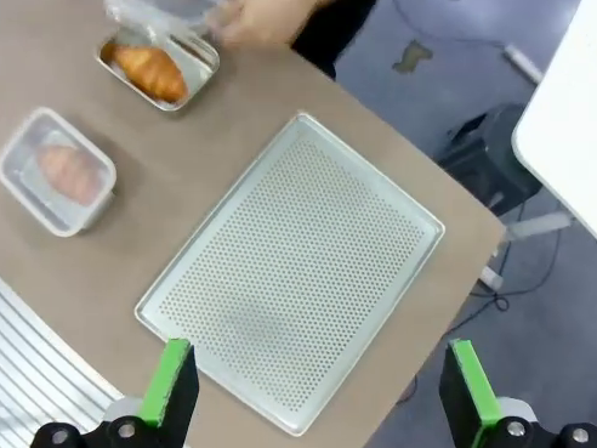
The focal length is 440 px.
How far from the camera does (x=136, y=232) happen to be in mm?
632

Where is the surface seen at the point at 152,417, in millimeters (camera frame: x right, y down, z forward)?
(-37, 48, 98)

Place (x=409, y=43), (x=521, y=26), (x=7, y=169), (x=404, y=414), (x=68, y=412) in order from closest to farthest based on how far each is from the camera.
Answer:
(x=7, y=169) < (x=68, y=412) < (x=404, y=414) < (x=409, y=43) < (x=521, y=26)

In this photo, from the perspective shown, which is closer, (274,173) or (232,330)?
(232,330)

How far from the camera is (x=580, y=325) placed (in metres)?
1.661

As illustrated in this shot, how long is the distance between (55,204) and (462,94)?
1686mm

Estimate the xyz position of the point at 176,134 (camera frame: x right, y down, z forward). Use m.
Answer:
(-0.192, -0.141, 0.663)

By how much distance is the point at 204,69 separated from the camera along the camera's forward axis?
68.0 centimetres

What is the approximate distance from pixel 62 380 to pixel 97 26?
0.648 metres

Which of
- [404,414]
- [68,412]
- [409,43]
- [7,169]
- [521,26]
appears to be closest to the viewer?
[7,169]

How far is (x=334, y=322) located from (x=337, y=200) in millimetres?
186

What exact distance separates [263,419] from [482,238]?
463 mm

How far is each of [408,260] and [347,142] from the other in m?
0.212

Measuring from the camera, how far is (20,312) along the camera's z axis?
2.328 ft

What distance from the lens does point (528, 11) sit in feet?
6.301

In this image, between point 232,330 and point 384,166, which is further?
point 384,166

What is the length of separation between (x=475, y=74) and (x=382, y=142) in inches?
54.67

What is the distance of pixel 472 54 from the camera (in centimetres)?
181.7

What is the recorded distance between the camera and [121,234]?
62.8cm

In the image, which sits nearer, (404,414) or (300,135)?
(300,135)

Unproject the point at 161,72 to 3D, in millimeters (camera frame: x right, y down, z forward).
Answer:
(-213, -234, 630)

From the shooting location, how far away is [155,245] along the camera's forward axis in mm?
633

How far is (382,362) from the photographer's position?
0.650 metres
